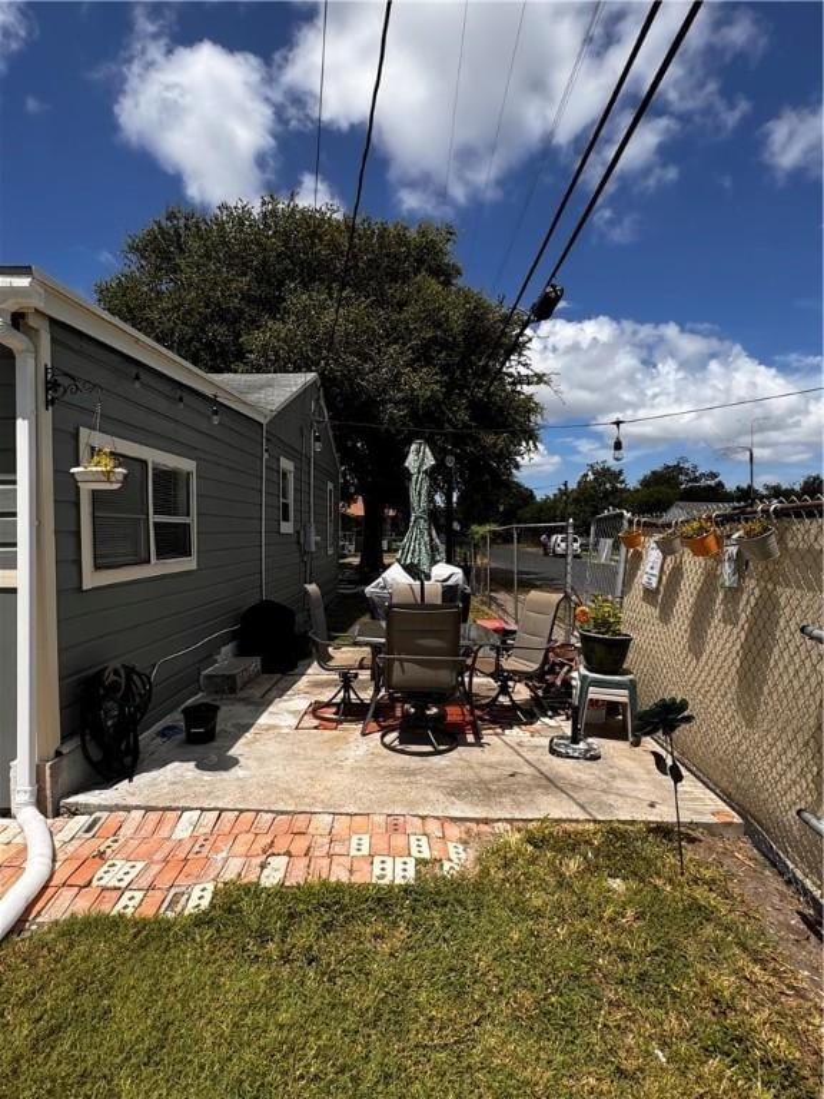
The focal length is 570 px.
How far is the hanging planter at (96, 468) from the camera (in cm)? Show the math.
Endpoints: (78, 487), (116, 457)
Physical size ≈ 28.6 cm
Apparent size = √((116 − 78)² + (487 − 457)²) = 48 px
Depth = focal length × physical size / apparent size = 570 × 28.6 / 48 = 339.6 cm
